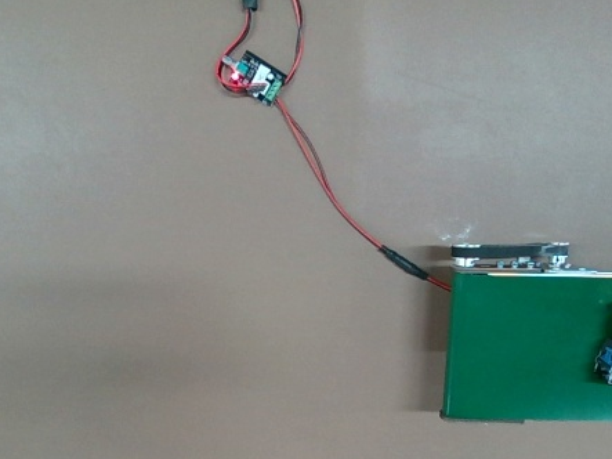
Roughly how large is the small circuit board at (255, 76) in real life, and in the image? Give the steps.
True span ≈ 5.0 cm
Opposite edges: (236, 64), (278, 91)
Span in the image = √((278 − 236)² + (91 − 64)²) = 50 px
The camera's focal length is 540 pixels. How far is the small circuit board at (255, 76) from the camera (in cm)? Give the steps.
Distance from the camera = focal length × true span ÷ span in the image = 540 × 5.0 ÷ 50 = 54.0 cm
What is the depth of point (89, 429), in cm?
63.8
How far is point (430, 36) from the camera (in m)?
0.529
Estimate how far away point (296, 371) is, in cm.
61.1
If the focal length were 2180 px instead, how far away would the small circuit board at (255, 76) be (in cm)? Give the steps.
Distance from the camera = focal length × true span ÷ span in the image = 2180 × 5.0 ÷ 50 = 218.0 cm
